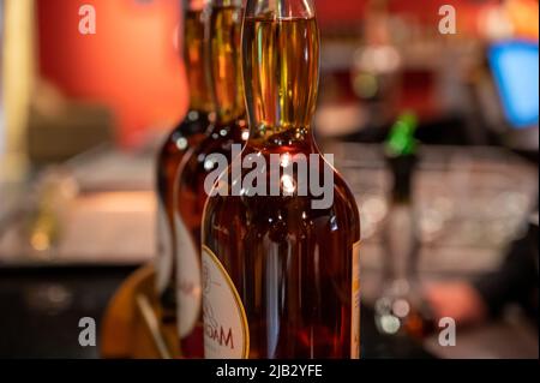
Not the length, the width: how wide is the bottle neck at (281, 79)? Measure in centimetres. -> 3.7 cm
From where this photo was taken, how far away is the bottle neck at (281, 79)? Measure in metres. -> 0.698 m
